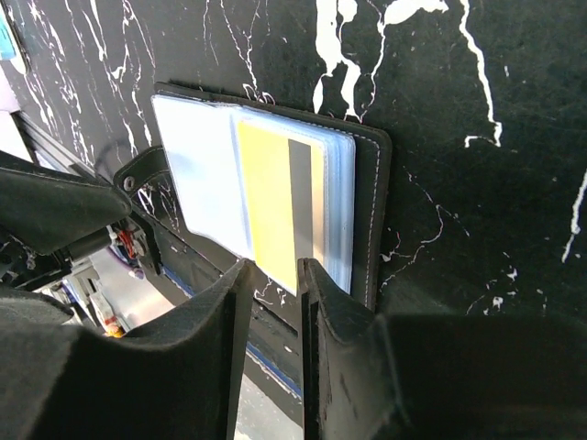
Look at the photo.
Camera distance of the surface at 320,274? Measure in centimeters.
12.3 centimeters.
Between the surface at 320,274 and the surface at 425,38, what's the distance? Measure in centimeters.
7.9 centimeters.
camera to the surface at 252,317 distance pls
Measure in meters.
0.284 meters.
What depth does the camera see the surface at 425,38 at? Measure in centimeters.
10.3 centimeters.
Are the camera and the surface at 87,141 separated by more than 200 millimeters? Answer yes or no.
Yes.
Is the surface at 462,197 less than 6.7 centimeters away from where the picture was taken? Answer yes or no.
No.
